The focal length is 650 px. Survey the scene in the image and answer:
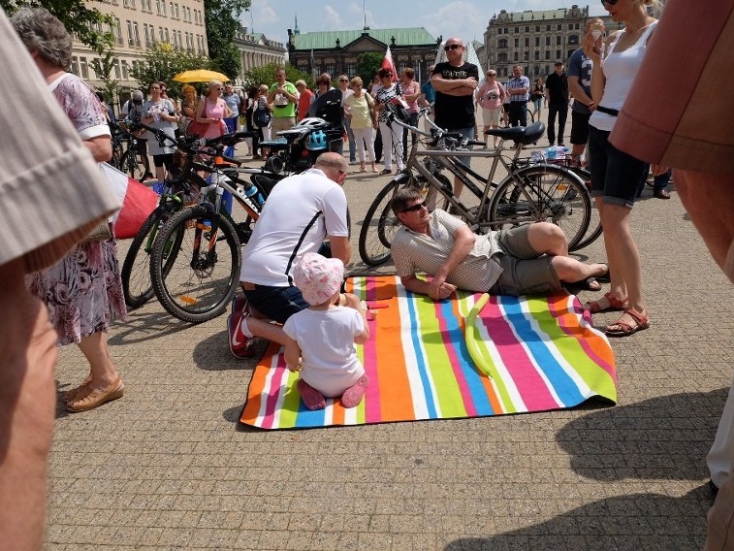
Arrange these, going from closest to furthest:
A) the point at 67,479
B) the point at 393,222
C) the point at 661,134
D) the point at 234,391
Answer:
1. the point at 661,134
2. the point at 67,479
3. the point at 234,391
4. the point at 393,222

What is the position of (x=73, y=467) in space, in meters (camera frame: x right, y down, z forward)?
(-1.37, 0.89, 3.04)

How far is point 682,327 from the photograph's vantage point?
4.19m

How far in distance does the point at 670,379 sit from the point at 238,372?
8.14 ft

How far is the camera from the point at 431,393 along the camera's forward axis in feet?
11.6

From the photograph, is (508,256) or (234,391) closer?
(234,391)

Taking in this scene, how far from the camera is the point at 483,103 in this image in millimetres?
14557

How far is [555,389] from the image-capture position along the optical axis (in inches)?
136

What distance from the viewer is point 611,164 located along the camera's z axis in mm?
4003

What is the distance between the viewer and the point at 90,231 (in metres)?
0.66

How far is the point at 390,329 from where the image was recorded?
453 centimetres

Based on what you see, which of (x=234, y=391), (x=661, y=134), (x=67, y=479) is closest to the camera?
(x=661, y=134)

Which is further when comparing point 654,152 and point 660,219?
point 660,219

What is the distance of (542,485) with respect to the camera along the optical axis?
2.67 metres

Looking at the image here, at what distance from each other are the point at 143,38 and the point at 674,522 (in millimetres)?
80608

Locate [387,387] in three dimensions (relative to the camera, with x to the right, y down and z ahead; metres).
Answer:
(0.11, 0.63, 3.64)

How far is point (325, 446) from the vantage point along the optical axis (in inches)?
121

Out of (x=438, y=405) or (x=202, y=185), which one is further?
(x=202, y=185)

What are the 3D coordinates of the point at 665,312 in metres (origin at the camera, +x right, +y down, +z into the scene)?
(2.06, 0.26, 4.47)

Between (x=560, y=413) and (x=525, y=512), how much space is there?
0.85 meters

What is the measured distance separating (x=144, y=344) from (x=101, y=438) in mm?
1262

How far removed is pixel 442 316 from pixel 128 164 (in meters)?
10.8

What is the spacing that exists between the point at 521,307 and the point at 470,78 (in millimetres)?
4294
